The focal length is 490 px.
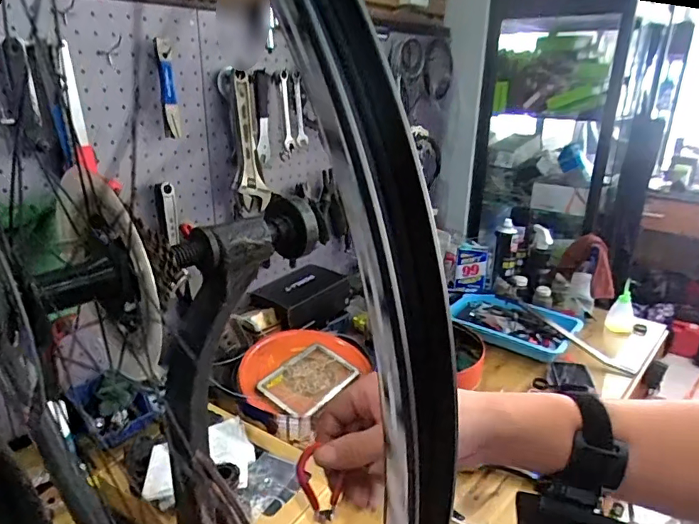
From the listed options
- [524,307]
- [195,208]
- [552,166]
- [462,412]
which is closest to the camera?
[462,412]

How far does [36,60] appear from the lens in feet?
2.44

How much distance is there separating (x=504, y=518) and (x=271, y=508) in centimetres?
34.7

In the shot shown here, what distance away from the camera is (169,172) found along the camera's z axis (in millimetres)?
981

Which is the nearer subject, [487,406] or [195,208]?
[487,406]

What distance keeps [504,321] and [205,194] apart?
33.31 inches

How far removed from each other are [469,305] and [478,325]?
0.17 meters

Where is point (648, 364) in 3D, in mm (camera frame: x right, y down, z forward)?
(752, 258, 1241)

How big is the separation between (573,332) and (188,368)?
113.0cm

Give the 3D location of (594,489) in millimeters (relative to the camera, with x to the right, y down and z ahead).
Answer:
(169, 157, 340)

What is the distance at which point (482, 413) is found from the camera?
0.33 meters

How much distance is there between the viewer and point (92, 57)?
2.723 feet

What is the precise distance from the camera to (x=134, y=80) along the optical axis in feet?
2.92

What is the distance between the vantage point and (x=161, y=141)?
94.4cm

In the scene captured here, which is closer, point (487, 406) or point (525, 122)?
point (487, 406)

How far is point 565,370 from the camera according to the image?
1.18 meters

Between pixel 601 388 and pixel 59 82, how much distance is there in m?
1.26

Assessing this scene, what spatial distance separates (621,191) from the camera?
181.8 centimetres

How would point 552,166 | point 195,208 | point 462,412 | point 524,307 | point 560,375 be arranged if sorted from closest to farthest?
point 462,412
point 195,208
point 560,375
point 524,307
point 552,166

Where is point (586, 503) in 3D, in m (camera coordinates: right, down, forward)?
(0.164, 0.168, 0.341)

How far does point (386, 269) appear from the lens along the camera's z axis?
0.432ft

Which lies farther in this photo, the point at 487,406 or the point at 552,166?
the point at 552,166

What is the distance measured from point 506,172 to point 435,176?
0.800 feet
